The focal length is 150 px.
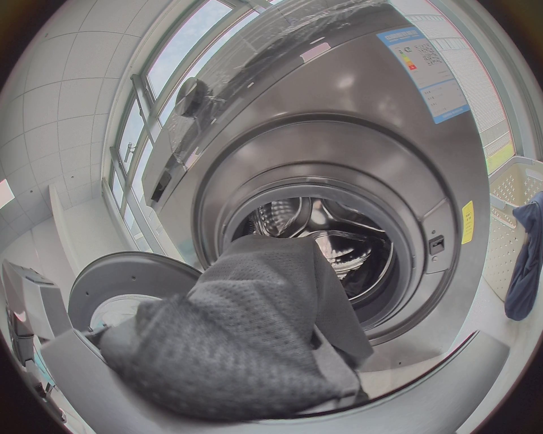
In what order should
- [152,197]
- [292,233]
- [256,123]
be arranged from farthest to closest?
1. [292,233]
2. [152,197]
3. [256,123]

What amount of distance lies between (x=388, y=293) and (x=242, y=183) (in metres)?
0.290

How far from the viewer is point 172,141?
7.72 inches

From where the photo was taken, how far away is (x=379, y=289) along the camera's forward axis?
0.723 ft

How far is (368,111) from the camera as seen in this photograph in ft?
0.326

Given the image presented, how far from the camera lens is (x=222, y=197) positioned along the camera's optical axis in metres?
0.219

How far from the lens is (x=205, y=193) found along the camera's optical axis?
226 millimetres

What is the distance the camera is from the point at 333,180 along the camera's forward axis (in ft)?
0.470

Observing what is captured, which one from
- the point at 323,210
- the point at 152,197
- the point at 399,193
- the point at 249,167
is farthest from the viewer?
the point at 323,210

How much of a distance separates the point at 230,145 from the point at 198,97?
8.1 cm

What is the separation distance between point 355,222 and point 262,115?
0.407 meters

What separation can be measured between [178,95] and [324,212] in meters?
0.444

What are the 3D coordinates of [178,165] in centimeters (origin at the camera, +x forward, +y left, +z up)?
(21.2, 15.6, 8.6)

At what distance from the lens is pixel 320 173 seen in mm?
148

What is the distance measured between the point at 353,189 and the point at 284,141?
89 millimetres

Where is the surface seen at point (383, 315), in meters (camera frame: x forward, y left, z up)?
(0.179, -0.189, -0.167)

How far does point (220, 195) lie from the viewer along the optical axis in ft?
0.718

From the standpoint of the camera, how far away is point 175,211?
0.882ft

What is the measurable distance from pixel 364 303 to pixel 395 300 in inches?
3.63

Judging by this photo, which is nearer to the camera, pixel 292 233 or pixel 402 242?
pixel 402 242

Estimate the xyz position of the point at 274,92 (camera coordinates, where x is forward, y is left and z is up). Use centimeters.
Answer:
(12.3, -0.4, 12.9)

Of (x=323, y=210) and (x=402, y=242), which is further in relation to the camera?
(x=323, y=210)

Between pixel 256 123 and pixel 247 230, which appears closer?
pixel 256 123
